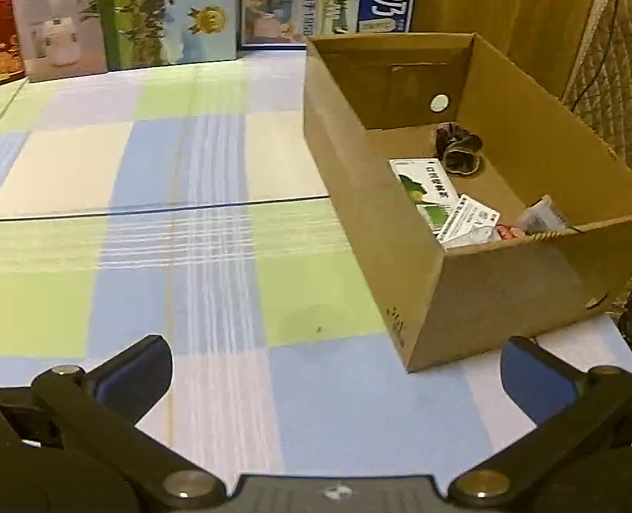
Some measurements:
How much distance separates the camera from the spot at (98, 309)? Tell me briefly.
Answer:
Somewhere near 40.6 cm.
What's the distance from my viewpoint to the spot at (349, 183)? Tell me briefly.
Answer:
Roughly 44.1 cm from the viewpoint.
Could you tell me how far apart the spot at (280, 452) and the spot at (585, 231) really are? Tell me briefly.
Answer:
Roughly 26.0 cm in a straight line.
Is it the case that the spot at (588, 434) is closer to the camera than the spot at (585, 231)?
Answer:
Yes
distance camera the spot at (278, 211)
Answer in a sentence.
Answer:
It's about 50.8 cm away.
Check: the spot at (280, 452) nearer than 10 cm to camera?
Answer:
No
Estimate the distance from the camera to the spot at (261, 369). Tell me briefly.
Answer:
About 37.8 cm from the camera.
